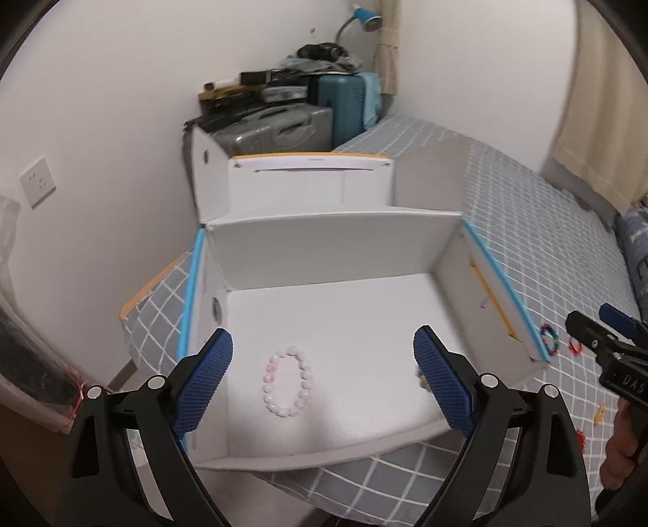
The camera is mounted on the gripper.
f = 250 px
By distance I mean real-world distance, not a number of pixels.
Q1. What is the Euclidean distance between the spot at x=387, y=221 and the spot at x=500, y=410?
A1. It's about 26.4 centimetres.

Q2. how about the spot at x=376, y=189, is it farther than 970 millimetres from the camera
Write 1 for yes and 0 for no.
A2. 0

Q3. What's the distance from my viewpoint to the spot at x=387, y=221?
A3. That's 29.6 centimetres.

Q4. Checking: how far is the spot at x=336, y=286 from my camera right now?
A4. It's 36.0 centimetres away.

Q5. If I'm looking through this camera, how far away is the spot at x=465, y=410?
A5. Roughly 6.1 centimetres.

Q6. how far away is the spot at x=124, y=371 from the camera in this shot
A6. Close to 66.3 centimetres.

